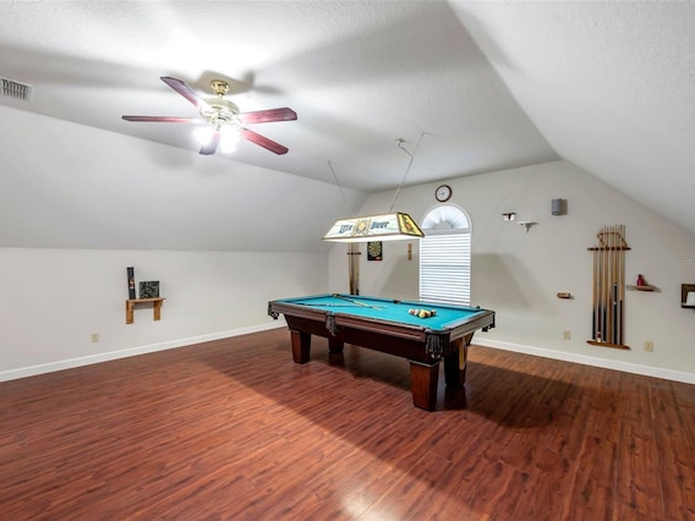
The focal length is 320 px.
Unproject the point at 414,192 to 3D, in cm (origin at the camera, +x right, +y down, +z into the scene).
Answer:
(122, -126, 607)

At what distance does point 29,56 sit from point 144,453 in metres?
2.89

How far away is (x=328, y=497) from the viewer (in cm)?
196

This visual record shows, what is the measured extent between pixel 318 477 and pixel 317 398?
3.90 feet

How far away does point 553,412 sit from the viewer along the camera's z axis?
3064mm

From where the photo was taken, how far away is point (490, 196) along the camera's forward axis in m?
5.21

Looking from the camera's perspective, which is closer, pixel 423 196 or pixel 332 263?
pixel 423 196

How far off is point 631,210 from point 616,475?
333 cm

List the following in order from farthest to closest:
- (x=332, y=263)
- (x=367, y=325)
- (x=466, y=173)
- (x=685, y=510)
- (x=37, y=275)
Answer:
(x=332, y=263) → (x=466, y=173) → (x=37, y=275) → (x=367, y=325) → (x=685, y=510)

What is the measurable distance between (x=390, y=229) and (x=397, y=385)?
69.0 inches

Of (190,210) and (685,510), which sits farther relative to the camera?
(190,210)

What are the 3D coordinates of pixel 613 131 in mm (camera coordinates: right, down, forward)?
(1720, -838, 2167)

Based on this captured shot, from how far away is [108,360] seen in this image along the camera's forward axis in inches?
174

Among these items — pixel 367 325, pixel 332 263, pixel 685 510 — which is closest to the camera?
pixel 685 510

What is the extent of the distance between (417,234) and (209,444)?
2772mm

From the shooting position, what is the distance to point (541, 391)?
11.6 ft

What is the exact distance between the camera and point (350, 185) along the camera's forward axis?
5928 mm

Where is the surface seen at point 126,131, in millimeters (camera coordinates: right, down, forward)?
(-2384, -1389, 3381)

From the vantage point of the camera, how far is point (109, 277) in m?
4.52

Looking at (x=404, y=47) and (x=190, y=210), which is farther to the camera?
(x=190, y=210)

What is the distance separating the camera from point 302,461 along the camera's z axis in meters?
2.29

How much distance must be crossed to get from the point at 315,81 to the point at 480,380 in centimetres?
358

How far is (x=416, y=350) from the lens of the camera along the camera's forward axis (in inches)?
121
